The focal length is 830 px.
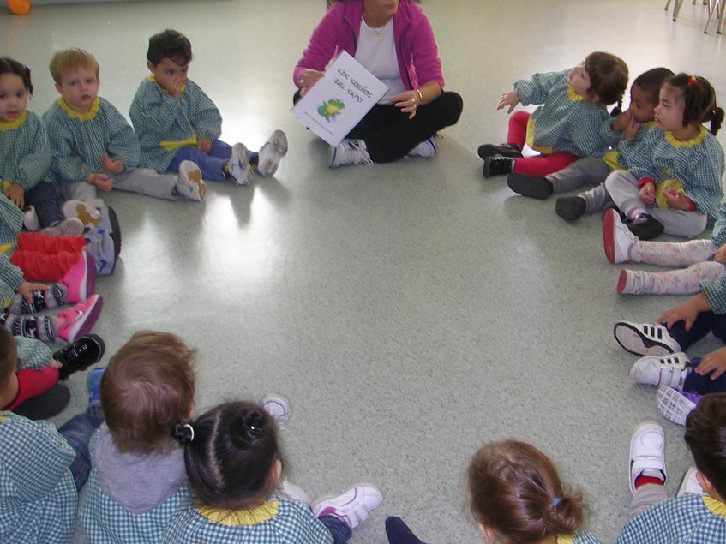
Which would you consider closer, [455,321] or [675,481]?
[675,481]

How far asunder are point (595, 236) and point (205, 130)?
1696 mm

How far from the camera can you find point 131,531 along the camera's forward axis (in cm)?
167

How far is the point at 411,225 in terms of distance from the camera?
10.5 ft

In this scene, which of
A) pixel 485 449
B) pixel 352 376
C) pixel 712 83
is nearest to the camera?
pixel 485 449

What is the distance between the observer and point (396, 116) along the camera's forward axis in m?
3.78

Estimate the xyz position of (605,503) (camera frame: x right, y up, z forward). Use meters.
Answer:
(0.56, -0.53, 1.92)

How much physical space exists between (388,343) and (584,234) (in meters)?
1.03

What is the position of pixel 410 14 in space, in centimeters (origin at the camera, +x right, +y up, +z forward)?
(21, 114, 365)

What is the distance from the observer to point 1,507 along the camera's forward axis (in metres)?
1.69

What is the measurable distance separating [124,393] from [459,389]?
1032 millimetres

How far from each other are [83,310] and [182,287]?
1.17ft

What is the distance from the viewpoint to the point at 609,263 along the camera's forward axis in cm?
291

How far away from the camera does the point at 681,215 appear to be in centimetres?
303

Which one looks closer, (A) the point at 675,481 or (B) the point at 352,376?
(A) the point at 675,481

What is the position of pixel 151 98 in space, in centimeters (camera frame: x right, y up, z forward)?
(-86, 71, 341)

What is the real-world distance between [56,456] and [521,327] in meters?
1.41

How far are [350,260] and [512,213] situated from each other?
722 mm

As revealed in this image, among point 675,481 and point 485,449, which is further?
point 675,481

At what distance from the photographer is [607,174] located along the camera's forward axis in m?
3.40

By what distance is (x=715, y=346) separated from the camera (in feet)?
8.10

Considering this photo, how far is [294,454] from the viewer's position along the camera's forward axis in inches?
82.0

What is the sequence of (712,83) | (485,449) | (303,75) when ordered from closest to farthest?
(485,449) < (303,75) < (712,83)
